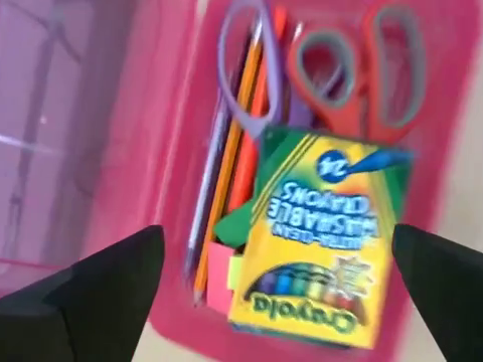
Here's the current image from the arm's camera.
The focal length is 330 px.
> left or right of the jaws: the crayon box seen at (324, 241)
right
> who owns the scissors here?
Can't tell who owns them from the photo.
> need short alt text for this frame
Dark gripper fingers over a pink container of school supplies, including crayons and scissors.
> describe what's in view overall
A pink plastic container holds a yellow and green Crayola crayon box, scissors with purple handles, scissors with red handles, and some pencils or similar thin sticks. Two dark gripper fingers come in from the lower left and right. The picture is a bit blurry.
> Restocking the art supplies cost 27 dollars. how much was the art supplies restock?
It cost 27 dollars.
